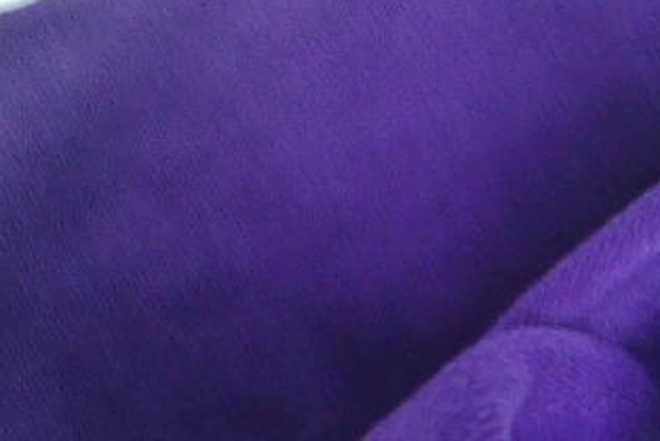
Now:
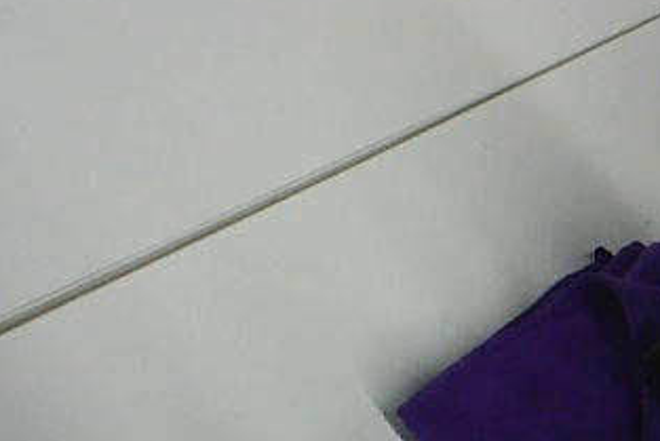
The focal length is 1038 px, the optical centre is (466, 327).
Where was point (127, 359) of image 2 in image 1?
out of view
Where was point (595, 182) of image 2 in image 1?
out of view
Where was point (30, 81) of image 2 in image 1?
out of view
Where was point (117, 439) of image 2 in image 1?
out of view
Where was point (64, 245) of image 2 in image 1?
out of view
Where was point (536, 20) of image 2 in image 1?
out of view
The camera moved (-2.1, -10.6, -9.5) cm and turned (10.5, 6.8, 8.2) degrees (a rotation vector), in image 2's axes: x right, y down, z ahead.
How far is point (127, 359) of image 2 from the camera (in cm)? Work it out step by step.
Match in image 1: out of view, so can't triangulate
Estimated depth ≈ 34.8 cm
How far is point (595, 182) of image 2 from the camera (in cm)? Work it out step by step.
Match in image 1: out of view, so can't triangulate
Estimated depth ≈ 45.6 cm
